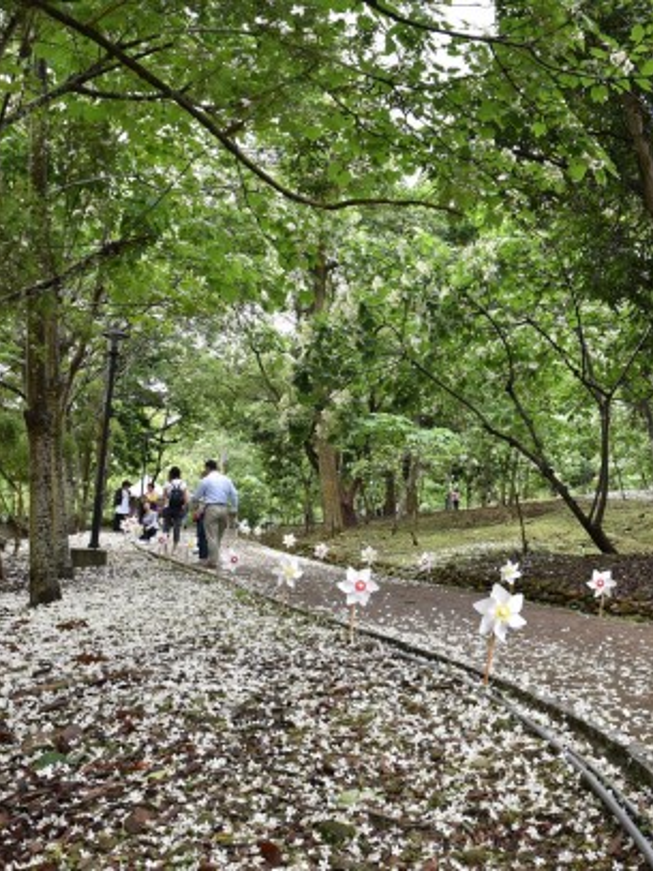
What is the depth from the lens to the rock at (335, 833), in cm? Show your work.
Opposite edges: (316, 831), (356, 831)
Actual size across the view ≈ 16.6 cm
Apparent size = 356 - 316 = 40 px
Focal length ≈ 790 px
Distance from the camera = focal length * actual size / apparent size = 790 * 16.6 / 40 = 327.9 cm
